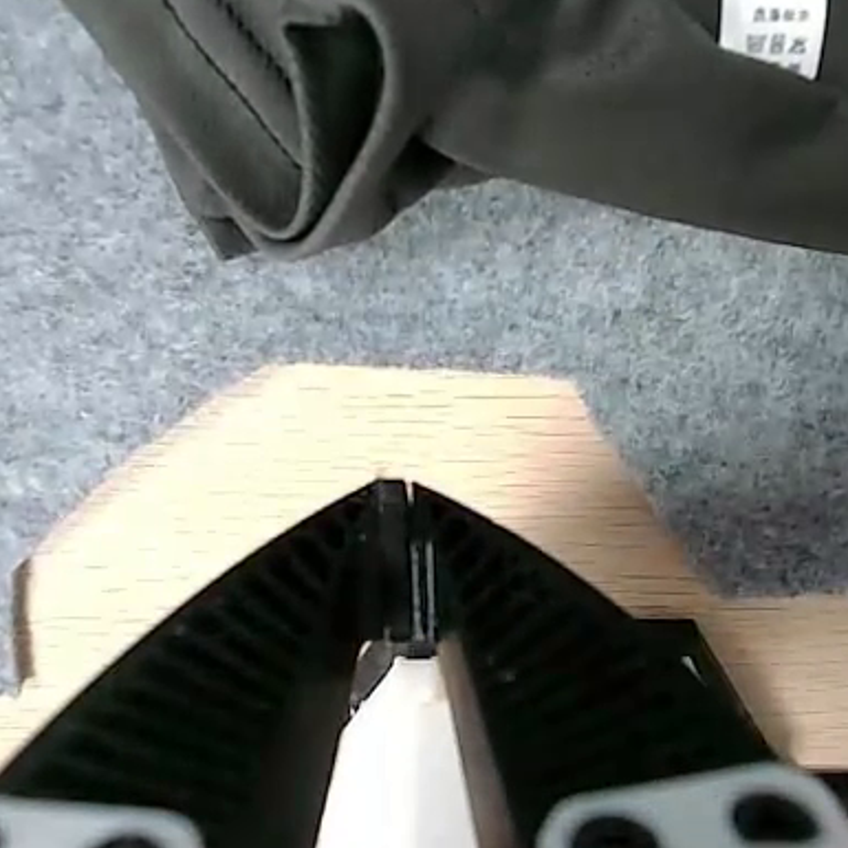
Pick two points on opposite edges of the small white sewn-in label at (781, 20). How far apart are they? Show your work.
Real size ~ 1.7 cm
Edge pixels: (724, 12), (824, 26)
Apparent size = sqrt((824 - 724)**2 + (26 - 12)**2) = 101 px
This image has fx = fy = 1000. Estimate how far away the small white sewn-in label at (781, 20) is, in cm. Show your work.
Distance from the camera = focal length * real size / apparent size = 1000 * 1.7 / 101 = 16.8 cm
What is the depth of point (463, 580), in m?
0.11
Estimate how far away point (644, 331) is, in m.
0.19
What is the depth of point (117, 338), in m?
0.18
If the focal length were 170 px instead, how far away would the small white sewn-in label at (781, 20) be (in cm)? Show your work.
Distance from the camera = focal length * real size / apparent size = 170 * 1.7 / 101 = 2.9 cm
